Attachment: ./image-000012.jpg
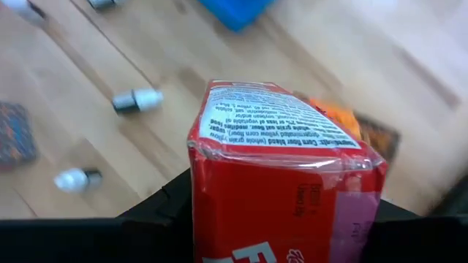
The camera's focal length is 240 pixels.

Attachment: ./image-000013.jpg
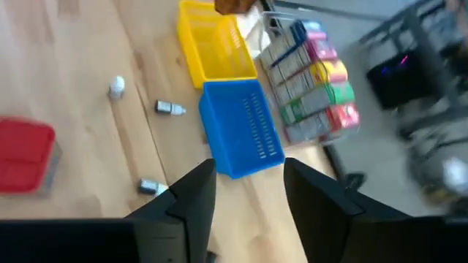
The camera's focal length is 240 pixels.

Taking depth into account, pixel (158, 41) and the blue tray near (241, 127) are 21.2 centimeters apart.
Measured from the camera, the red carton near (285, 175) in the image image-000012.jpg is 5.1 centimeters away.
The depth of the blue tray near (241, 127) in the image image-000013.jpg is 44.1 centimeters.
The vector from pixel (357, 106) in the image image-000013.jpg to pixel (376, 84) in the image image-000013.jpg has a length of 51.2 centimeters.
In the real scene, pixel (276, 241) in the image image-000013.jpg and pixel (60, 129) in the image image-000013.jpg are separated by 36.7 centimeters, point to point.
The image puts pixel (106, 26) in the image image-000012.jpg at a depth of 25.9 centimeters.
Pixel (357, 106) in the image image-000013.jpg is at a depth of 229.8 centimeters.
